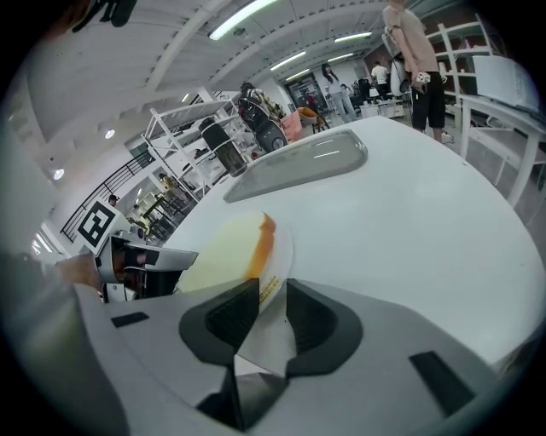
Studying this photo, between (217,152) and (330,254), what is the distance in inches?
20.53

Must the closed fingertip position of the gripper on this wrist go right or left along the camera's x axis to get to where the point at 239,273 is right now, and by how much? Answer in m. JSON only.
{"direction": "left", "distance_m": 0.023}

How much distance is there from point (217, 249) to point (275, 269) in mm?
71

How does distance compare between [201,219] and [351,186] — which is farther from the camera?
[201,219]

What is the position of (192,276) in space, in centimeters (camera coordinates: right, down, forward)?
(-9.4, 7.2, 12.9)

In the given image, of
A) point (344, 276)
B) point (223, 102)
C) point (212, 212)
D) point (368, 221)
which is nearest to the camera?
point (344, 276)

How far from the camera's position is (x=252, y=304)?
0.09 meters

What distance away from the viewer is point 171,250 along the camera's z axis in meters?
0.14

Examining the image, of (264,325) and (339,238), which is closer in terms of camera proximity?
(264,325)

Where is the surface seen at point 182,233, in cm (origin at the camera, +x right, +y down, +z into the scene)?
(-31.2, 6.3, 39.2)

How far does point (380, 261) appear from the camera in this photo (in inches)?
3.35

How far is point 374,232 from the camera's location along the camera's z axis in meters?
0.10

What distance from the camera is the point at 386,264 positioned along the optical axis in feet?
0.26

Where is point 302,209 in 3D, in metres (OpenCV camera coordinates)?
(0.042, -0.008, 0.177)

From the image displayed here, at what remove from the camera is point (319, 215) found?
6.11 inches

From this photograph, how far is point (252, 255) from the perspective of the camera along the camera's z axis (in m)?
0.12

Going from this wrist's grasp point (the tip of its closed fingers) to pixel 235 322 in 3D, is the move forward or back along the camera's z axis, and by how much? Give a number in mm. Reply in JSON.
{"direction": "back", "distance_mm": 36}

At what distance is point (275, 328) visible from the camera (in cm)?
8.7

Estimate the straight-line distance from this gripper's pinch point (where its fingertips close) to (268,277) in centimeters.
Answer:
1.2

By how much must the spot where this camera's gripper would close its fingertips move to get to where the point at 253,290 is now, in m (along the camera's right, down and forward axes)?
(-0.008, 0.008, -0.012)

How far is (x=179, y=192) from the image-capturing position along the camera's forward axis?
4.09m

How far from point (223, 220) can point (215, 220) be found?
0.127 ft

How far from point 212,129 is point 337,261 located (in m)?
0.55

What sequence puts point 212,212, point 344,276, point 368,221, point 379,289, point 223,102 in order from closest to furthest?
point 379,289, point 344,276, point 368,221, point 212,212, point 223,102

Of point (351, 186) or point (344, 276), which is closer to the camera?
point (344, 276)

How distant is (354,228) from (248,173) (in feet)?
1.33

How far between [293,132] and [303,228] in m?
2.13
